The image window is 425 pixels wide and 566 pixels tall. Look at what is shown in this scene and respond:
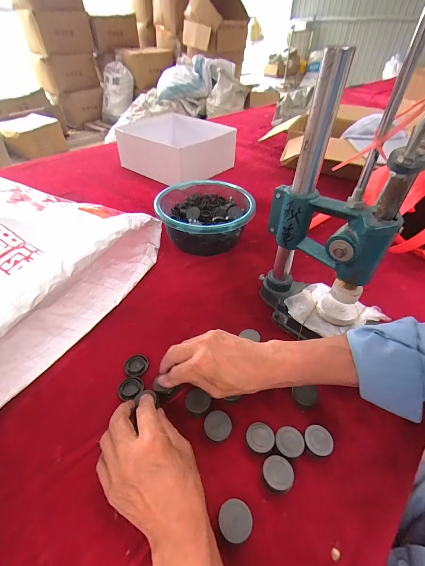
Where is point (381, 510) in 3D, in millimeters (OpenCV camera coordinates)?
(176, 237, 282)

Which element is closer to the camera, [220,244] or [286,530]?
[286,530]

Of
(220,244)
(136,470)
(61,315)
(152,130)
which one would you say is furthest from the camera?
(152,130)

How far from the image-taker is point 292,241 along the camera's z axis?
39.8 centimetres

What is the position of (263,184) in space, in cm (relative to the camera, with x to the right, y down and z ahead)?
(16.0, -31.1, 85.4)

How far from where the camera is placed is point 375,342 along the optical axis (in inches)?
12.08

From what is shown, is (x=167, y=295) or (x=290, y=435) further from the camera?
(x=167, y=295)

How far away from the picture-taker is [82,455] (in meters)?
0.312

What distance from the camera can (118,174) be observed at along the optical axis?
906 millimetres

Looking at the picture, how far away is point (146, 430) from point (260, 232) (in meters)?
0.499

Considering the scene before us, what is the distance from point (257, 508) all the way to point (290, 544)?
0.130ft

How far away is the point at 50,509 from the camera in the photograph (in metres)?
0.278

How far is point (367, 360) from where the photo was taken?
299 mm

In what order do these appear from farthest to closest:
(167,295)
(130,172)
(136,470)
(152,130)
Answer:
(152,130) > (130,172) > (167,295) > (136,470)

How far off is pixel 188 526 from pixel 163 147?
78.8 cm

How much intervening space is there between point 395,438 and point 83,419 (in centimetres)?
38.3

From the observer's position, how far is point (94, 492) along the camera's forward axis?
0.944 feet

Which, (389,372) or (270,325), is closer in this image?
(389,372)

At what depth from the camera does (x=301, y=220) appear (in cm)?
37.4

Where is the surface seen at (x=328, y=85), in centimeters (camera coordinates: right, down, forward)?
(12.0, -20.4, 27.9)

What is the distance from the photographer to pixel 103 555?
255mm

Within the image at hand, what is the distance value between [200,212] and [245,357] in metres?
0.389

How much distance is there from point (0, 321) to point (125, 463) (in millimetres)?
220
